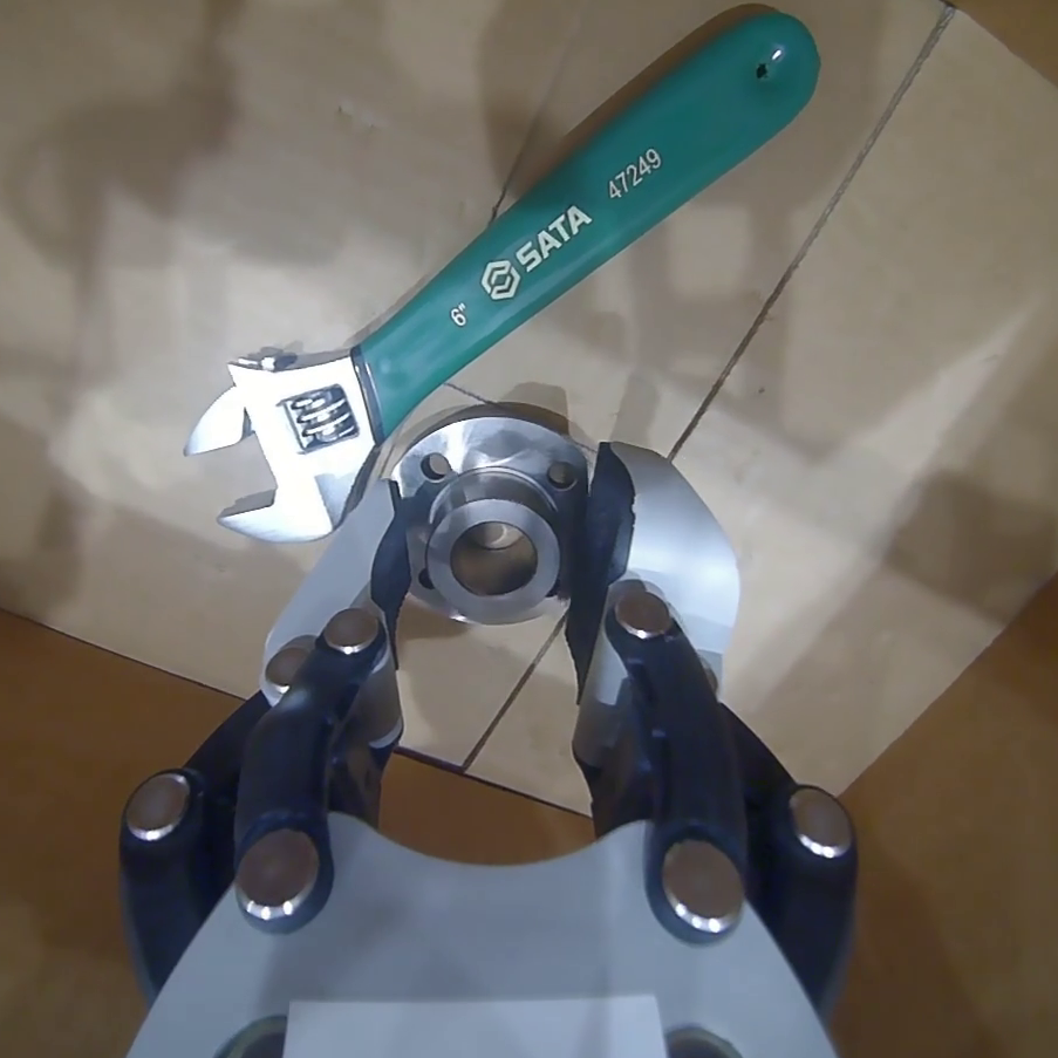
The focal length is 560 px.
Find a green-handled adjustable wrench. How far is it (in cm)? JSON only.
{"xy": [322, 414], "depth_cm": 12.4}
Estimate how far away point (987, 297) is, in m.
0.12
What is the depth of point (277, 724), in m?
0.07
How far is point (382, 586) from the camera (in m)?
0.10
